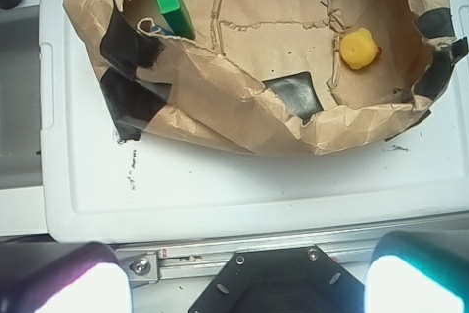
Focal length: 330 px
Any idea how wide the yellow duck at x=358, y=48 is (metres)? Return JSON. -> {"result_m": 0.030}
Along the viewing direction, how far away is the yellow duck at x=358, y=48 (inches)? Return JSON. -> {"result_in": 11.0}
